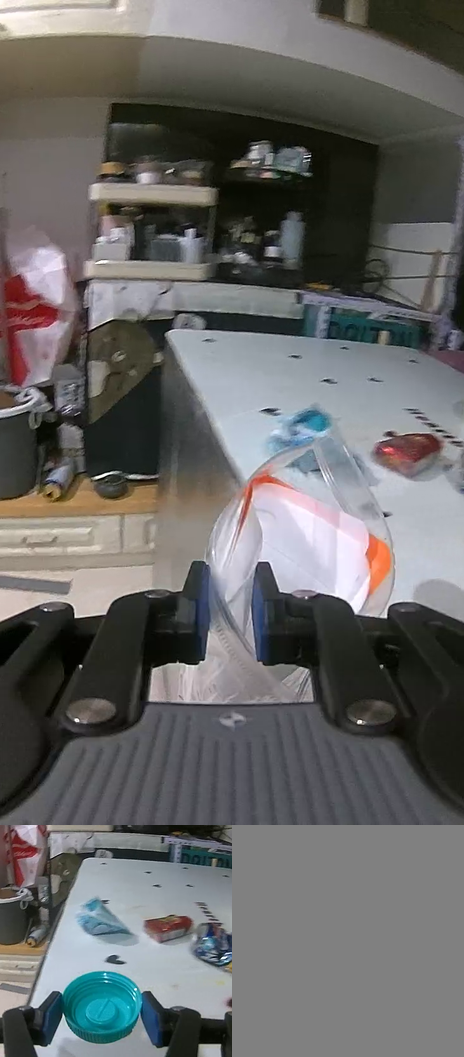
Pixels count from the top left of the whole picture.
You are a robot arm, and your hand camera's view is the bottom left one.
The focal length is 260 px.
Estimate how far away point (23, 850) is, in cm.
133.6
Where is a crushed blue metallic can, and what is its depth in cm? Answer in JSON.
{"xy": [222, 948], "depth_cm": 38.4}
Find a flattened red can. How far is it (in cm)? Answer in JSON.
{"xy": [168, 927], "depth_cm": 46.6}
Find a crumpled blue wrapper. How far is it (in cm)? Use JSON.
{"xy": [100, 922], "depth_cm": 44.5}
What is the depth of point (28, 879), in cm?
141.0
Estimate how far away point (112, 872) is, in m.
0.900
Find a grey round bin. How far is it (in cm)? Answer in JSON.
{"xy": [7, 918], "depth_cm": 132.2}
